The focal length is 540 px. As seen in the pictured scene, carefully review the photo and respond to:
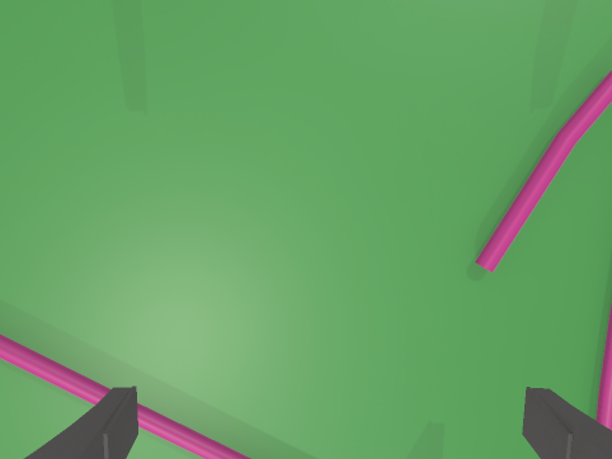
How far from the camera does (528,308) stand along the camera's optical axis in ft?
0.536

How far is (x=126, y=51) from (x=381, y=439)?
13.8 cm

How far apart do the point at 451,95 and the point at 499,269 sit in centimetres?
5.3

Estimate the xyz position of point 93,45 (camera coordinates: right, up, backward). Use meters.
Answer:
(-0.058, 0.050, -0.146)

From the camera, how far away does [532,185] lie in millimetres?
152

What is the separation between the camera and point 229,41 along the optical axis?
147 millimetres

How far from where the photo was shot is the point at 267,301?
0.161 metres

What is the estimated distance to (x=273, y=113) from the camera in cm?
15.1

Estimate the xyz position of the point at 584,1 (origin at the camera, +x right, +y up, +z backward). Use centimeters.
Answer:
(7.6, 6.2, -14.8)

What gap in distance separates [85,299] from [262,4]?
0.098 meters

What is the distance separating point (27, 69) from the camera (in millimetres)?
147

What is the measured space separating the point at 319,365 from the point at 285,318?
0.060 feet

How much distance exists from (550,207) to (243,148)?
0.091 m

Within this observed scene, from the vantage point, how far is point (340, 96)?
0.494 feet

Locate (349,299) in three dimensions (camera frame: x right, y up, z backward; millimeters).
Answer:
(13, -21, -161)

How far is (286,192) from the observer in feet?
0.508

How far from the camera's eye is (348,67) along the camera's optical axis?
0.149 m

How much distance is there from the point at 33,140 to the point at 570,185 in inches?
6.04
